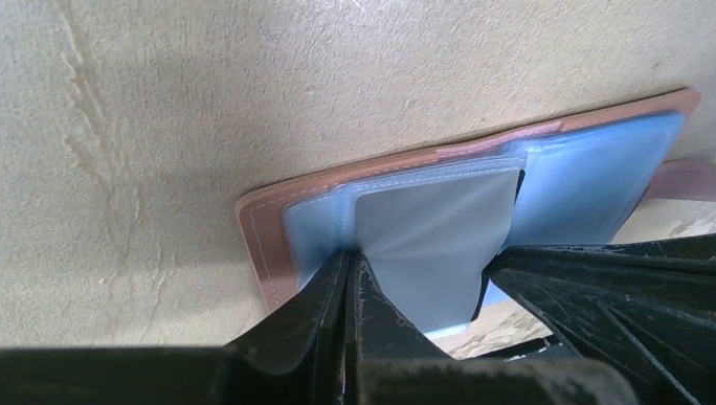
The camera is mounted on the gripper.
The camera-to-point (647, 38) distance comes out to 12.6 centimetres.
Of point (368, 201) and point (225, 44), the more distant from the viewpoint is point (368, 201).
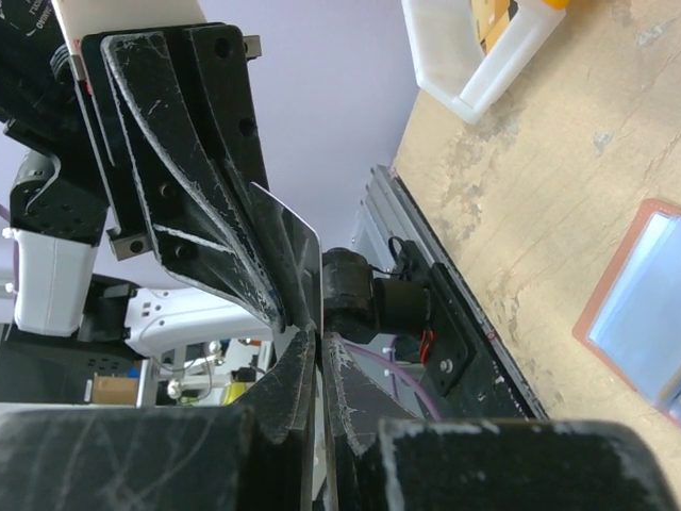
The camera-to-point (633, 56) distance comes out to 31.4 centimetres.
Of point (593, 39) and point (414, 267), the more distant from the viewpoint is point (414, 267).
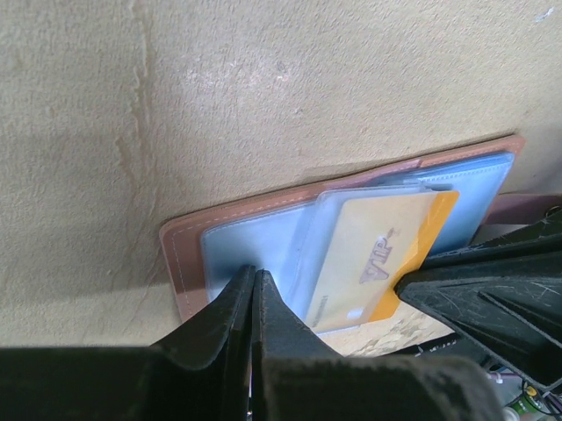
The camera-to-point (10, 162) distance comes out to 8.8 centimetres.
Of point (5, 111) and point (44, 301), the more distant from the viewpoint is point (44, 301).
